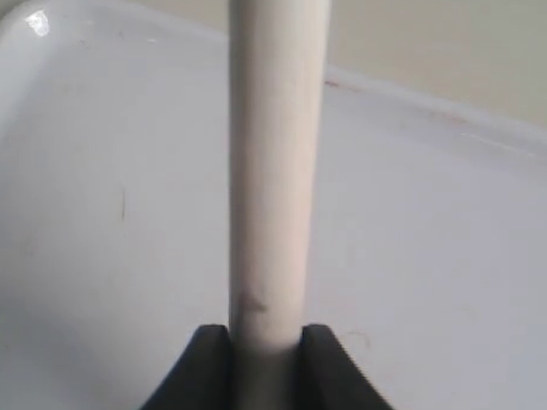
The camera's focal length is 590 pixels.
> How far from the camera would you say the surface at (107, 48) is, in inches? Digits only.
9.3
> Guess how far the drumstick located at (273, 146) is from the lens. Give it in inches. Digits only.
3.4
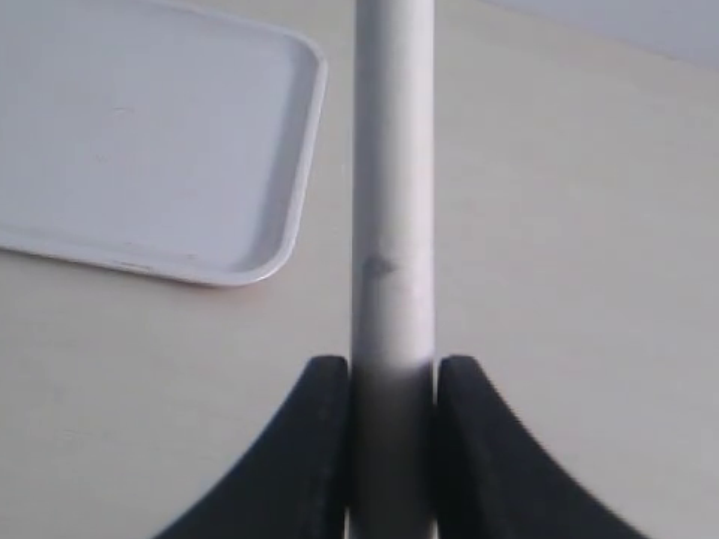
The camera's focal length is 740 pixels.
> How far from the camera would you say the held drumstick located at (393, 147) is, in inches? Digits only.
4.1
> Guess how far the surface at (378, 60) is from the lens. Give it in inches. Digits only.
4.2
